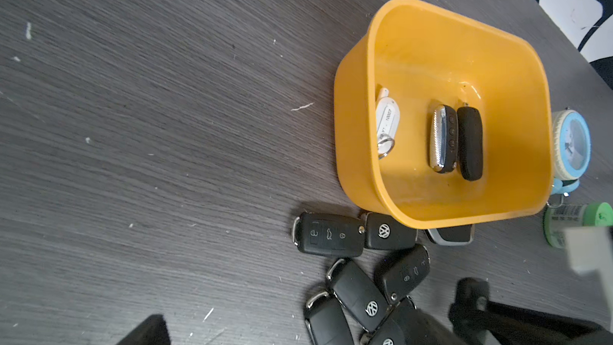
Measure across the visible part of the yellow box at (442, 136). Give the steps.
Physical span ≈ 16.7 cm
Opposite edges: (438, 7), (446, 226)
Span in the image = √((446 - 438)² + (226 - 7)²) = 219 px
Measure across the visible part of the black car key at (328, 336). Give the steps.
Physical span ≈ 3.4 cm
Opposite edges: (312, 342), (349, 329)
Span in the image = √((349 - 312)² + (342 - 329)²) = 39 px
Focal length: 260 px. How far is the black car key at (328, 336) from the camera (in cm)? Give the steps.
Depth = focal length · physical span / span in the image = 260 · 3.4 / 39 = 22.7 cm
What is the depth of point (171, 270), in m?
0.181
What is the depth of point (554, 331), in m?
0.173
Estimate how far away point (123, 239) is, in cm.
17.1
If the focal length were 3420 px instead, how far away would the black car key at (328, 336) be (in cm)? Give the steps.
Depth = focal length · physical span / span in the image = 3420 · 3.4 / 39 = 298.2 cm
